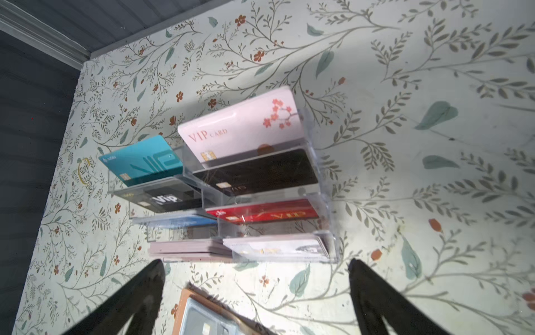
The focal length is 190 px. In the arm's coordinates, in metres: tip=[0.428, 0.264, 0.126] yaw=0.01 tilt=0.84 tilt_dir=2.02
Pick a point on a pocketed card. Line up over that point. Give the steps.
Pocketed card: pixel (145, 162)
Spot straight below the gripper: (292, 249)
Gap right in the picture ≈ -0.116 m
Gap up in the picture ≈ 0.070 m
Picture right, in the arm's axes = (cos(yaw), sin(yaw)) = (cos(0.01), sin(0.01)) = (1.000, 0.010)
Picture up, in the arm's axes = (-sin(yaw), cos(yaw)) = (-0.010, 1.000)
Move = gap right · picture right + gap up · picture up = -0.116 · (1.000, 0.010) + 0.070 · (-0.010, 1.000) = (-0.117, 0.069) m
New position = tip + move = (0.428, 0.264) + (-0.117, 0.069) = (0.311, 0.333) m
Distance to move = √((-0.117)² + 0.069²) = 0.136 m
Lined up before the move (within 0.02 m)? 0.136 ≥ 0.02, so no
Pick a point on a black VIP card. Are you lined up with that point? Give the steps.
Black VIP card: pixel (281, 170)
Spot straight below the gripper: (292, 249)
Gap right in the picture ≈ 0.006 m (measured in the arm's xy plane; from this camera angle, the point appears left of the landing spot)
Gap up in the picture ≈ 0.054 m
Picture right, in the arm's axes = (cos(yaw), sin(yaw)) = (cos(0.01), sin(0.01)) = (1.000, 0.010)
Picture up, in the arm's axes = (-sin(yaw), cos(yaw)) = (-0.010, 1.000)
Move = gap right · picture right + gap up · picture up = 0.006 · (1.000, 0.010) + 0.054 · (-0.010, 1.000) = (0.005, 0.054) m
New position = tip + move = (0.428, 0.264) + (0.005, 0.054) = (0.433, 0.318) m
Distance to move = √(0.005² + 0.054²) = 0.054 m
Lined up (within 0.02 m)? 0.054 ≥ 0.02, so no
